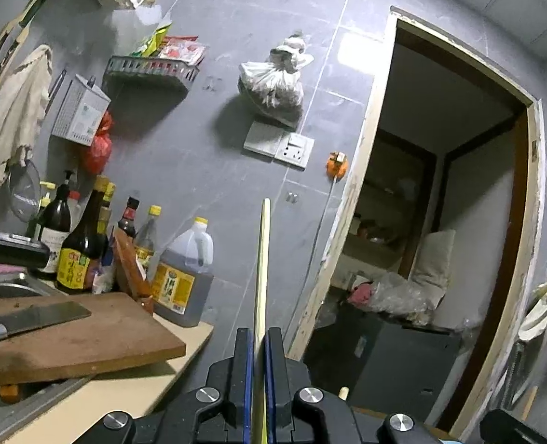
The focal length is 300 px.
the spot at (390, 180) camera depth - 2091 millimeters.
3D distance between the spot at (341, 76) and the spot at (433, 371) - 1240 millimeters.
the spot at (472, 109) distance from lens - 1358 millimeters.
